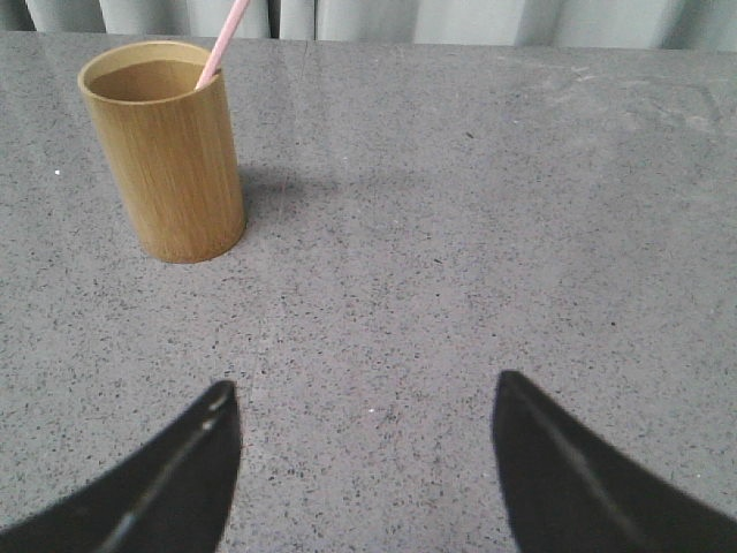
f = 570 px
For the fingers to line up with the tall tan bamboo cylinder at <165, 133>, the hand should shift 12.0 cm to the left.
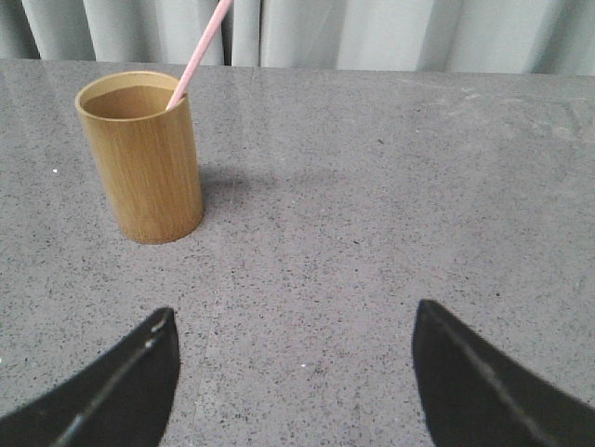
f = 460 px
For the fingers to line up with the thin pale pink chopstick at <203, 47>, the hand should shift 7.1 cm to the left.
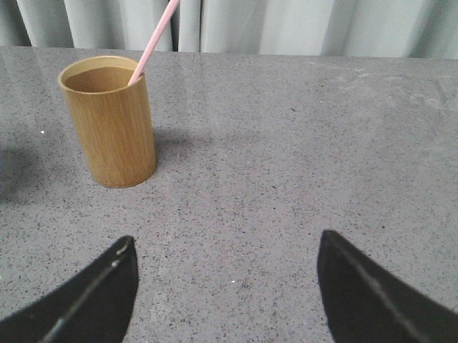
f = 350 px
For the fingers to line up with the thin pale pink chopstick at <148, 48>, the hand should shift 8.0 cm to the left.
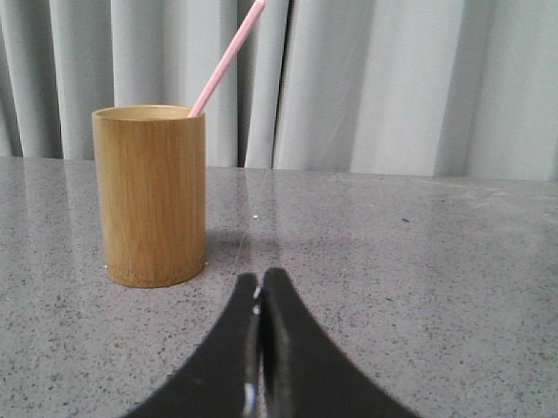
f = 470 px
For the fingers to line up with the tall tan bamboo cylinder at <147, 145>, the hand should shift 8.2 cm to the left.
